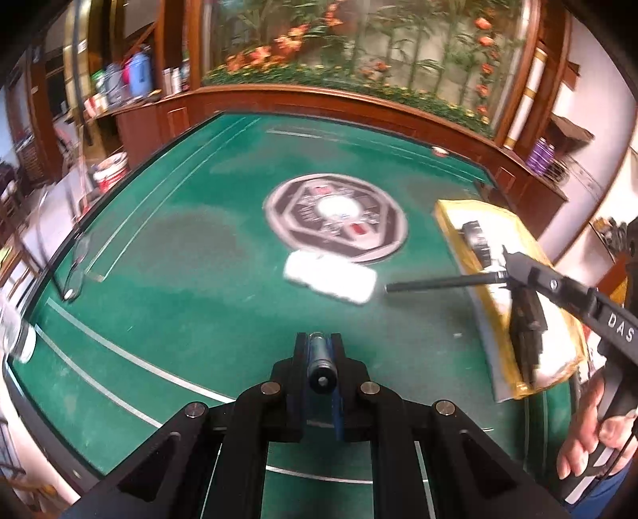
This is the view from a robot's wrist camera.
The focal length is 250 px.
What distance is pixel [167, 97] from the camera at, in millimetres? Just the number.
977
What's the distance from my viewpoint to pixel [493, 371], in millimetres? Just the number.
196
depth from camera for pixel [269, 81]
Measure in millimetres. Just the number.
1003
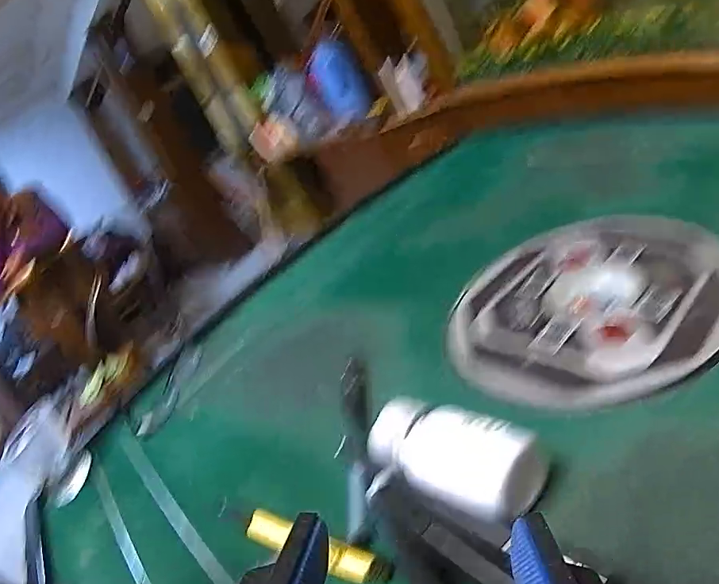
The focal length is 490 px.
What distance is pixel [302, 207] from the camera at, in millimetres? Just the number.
2382
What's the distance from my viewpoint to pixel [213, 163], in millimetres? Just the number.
3901
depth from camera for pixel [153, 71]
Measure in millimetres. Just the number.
3544
